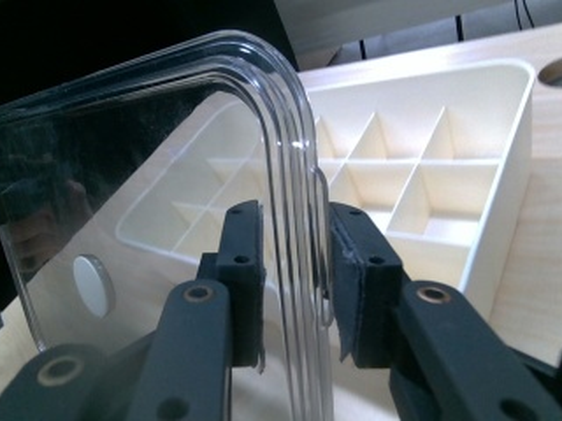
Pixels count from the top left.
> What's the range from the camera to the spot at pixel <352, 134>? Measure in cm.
35.5 centimeters
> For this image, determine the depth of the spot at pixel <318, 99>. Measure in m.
0.350 meters
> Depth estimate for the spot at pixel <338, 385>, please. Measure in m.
0.231 meters
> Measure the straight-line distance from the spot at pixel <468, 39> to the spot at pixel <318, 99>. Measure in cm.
168.5 centimeters
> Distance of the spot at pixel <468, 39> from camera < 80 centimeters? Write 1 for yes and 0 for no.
0
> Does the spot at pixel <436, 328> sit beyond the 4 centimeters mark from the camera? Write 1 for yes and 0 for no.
1
